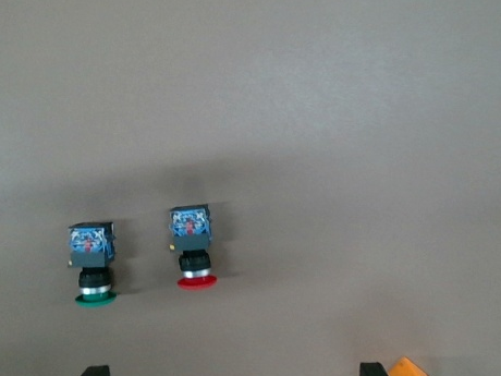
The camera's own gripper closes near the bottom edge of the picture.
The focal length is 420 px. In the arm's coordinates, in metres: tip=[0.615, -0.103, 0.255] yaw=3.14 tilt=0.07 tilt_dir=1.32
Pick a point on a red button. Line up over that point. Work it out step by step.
Red button: at (193, 244)
Where the gripper would land: (254, 229)
Offset right in the image ≈ -0.059 m
Offset up in the image ≈ -0.009 m
Image right, in the arm's axes = (cos(yaw), sin(yaw)) = (cos(3.14), sin(3.14)) = (-1.000, 0.002)
Image up, in the arm's axes = (-sin(yaw), cos(yaw)) = (-0.002, -1.000)
Move = offset right · image right + offset up · image up = -0.059 · (-1.000, 0.002) + (-0.009) · (-0.002, -1.000) = (0.059, 0.009) m
Goal = tip + move = (0.615, -0.103) + (0.059, 0.009) = (0.674, -0.094) m
Length of the move = √(0.059² + 0.009²) = 0.060 m
Lined up before the move (within 0.02 m)? 0.060 ≥ 0.02, so no
